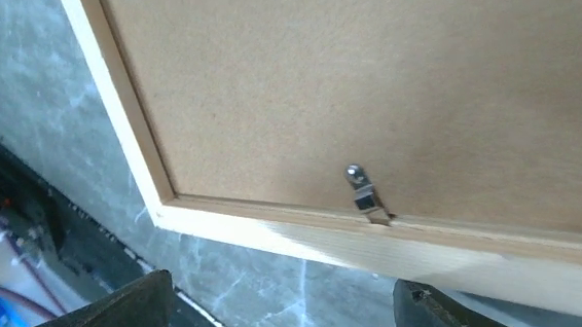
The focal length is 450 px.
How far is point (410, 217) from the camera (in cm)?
13.7
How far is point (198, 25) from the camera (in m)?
0.148
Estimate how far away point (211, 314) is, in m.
0.276
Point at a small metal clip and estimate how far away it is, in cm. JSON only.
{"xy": [366, 198], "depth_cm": 14.1}
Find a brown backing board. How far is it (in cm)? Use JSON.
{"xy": [520, 98], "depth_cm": 10.2}
